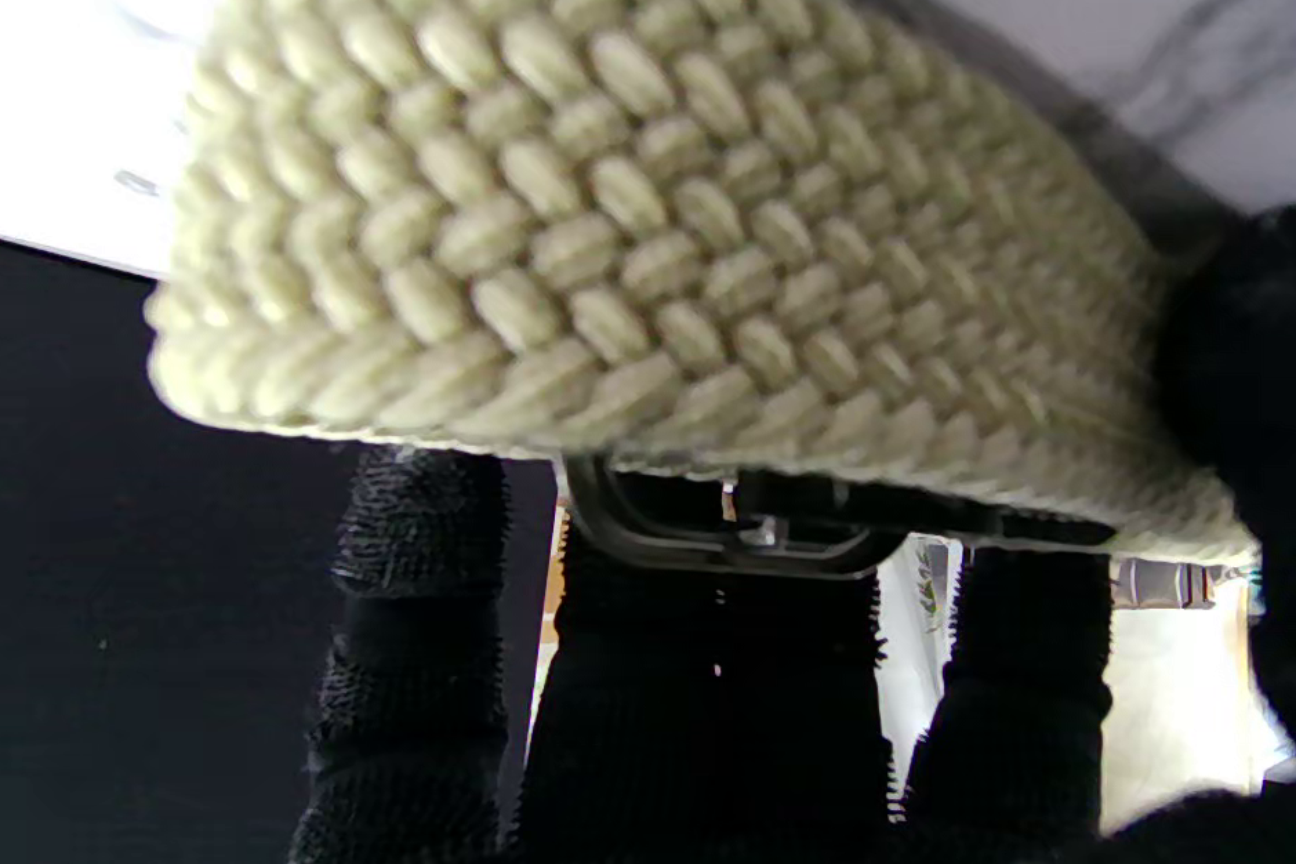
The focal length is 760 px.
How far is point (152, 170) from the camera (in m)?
0.094
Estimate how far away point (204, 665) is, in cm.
14.6
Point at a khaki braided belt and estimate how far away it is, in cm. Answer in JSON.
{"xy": [607, 207], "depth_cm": 5.0}
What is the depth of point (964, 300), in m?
0.060
